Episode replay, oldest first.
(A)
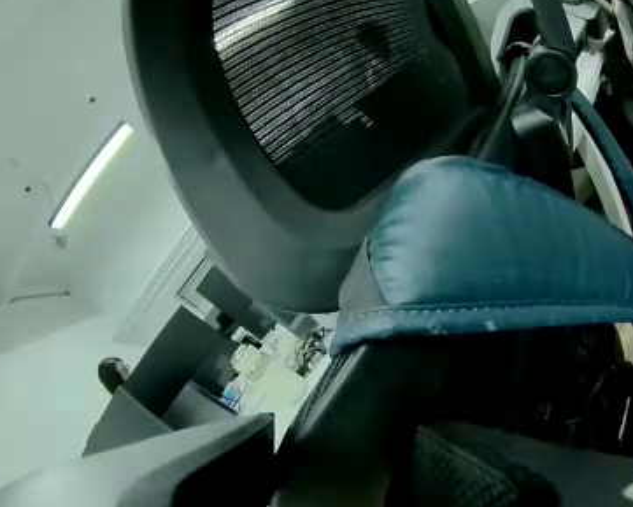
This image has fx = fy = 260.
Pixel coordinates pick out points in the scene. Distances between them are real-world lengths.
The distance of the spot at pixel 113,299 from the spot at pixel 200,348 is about 295 cm.
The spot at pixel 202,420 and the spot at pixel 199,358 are 26 cm apart.
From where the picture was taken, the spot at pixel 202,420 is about 83 cm away.
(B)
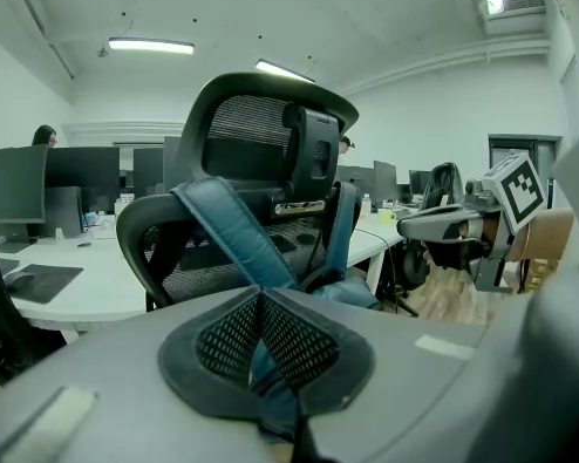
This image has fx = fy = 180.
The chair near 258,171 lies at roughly 26 cm from the camera.
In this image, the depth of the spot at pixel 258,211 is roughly 24 cm.
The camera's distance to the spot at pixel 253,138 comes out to 23 cm.
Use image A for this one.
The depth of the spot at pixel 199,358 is 101 cm.
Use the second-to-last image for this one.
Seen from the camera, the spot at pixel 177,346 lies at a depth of 98 cm.
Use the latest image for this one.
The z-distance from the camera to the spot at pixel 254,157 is 25 cm.
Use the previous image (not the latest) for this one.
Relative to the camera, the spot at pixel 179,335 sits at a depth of 100 cm.
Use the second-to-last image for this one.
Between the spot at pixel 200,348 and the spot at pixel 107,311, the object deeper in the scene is the spot at pixel 107,311.
